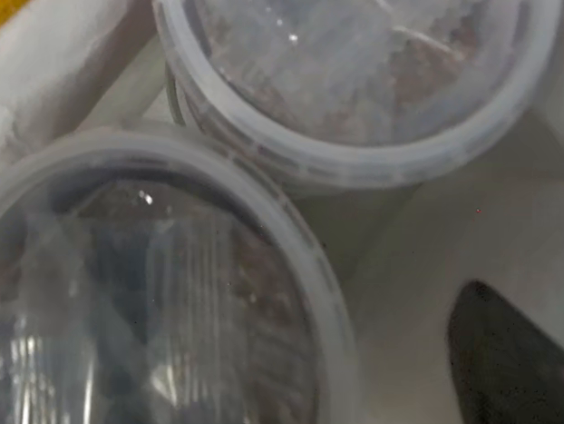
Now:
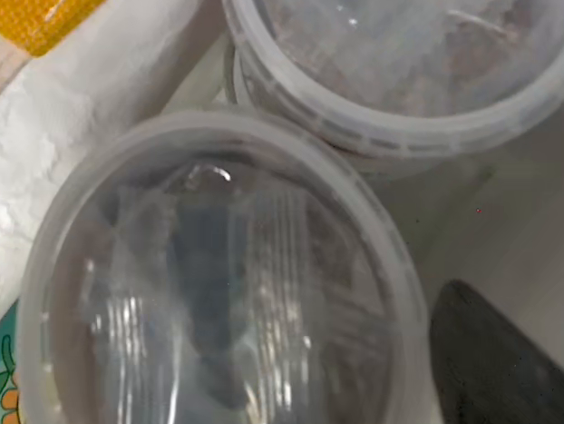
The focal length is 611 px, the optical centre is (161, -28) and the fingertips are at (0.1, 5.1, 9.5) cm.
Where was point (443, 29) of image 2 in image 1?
[388, 48]
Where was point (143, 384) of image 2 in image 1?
out of view
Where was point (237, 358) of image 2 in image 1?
[152, 402]
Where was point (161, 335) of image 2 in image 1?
[70, 379]
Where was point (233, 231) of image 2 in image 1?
[152, 261]
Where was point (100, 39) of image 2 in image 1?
[20, 46]
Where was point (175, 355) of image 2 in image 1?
[85, 401]
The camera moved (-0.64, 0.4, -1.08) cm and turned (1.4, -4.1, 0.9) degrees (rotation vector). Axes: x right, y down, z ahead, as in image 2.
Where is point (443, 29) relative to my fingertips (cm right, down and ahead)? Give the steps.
Match in image 1: (388, 48)
Lens distortion: small
Without the rotation = (388, 48) rotated by (-1.4, 4.1, -0.9) degrees = (441, 62)
Disparity in y = 62 − 29 = 33 px
Pixels from centre = 62 − (-28) = 90 px
Depth = (focal length × move down − pixels from centre × move ahead) / disparity = (611 × 0.4 − 90 × (-1.08)) / 33 = (244.4 − (-97.2)) / 33 = 341.6 / 33 = 10.4 cm
Right of the camera = (x − centre x) × depth / focal length = (443 − 161) × 10.4 / 611 = 4.8 cm
Down from the camera = (y − centre y) × depth / focal length = (29 − (-28)) × 10.4 / 611 = 1.0 cm
Offset = (right, down, depth) − fingertips = (4.8, 1.0, 10.4) − (0.1, 5.1, 9.5) = (4.7, -4.1, 0.9) cm
Between the fingers? no
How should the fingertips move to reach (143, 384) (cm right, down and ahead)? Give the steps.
Match in image 1: out of view, so can't triangulate
Depth ≈ 9.7 cm
Right of the camera ≈ -0.3 cm
Down from the camera ≈ 6.1 cm
Offset = (right, down, depth) − fingertips = (-0.3, 6.1, 9.7) − (0.1, 5.1, 9.5) = (-0.4, 1.0, 0.2) cm
Between the fingers? maybe
